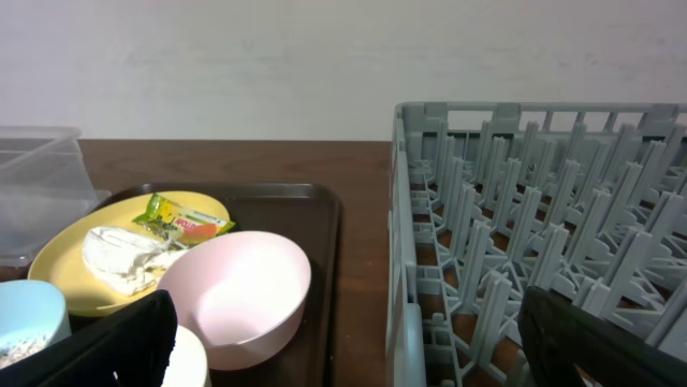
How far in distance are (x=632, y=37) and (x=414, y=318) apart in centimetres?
59.6

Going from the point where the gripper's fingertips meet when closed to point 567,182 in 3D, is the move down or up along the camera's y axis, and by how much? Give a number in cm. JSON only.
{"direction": "up", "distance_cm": 4.5}

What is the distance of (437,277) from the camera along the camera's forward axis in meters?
0.32

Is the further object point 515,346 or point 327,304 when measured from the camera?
point 327,304

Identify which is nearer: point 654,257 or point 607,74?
point 654,257

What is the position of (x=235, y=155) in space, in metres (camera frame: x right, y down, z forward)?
(-0.172, -0.060, 0.574)

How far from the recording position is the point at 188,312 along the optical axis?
0.28m

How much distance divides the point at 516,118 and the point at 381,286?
272 mm

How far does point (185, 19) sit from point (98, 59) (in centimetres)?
17.6

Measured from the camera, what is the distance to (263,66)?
0.55 m

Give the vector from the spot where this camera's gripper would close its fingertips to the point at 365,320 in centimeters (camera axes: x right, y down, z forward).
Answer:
(2.1, 7.3, 19.6)

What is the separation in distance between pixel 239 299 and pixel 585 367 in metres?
0.28

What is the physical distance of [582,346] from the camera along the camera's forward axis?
71mm

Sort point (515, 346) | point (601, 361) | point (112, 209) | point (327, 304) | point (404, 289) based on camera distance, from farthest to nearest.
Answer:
1. point (112, 209)
2. point (327, 304)
3. point (515, 346)
4. point (404, 289)
5. point (601, 361)

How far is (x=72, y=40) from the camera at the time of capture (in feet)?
1.84

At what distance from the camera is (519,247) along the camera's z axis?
0.32 meters

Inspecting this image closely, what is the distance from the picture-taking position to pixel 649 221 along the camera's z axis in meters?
0.29

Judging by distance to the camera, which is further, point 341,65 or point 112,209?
point 341,65

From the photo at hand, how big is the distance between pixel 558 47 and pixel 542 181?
0.814 feet

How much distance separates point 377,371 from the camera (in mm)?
252

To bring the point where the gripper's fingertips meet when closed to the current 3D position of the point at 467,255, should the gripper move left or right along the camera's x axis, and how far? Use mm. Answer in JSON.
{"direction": "right", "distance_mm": 98}

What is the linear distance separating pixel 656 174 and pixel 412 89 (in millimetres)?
327

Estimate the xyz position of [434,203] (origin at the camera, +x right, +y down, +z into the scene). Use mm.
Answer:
(111, 14, 414)

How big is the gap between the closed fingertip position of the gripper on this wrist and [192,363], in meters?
0.12

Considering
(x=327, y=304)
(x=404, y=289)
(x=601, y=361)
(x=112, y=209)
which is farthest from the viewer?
(x=112, y=209)

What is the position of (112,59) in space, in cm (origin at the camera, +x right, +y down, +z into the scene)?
(-37.7, -21.8, 57.0)

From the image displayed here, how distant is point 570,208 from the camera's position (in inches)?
14.64
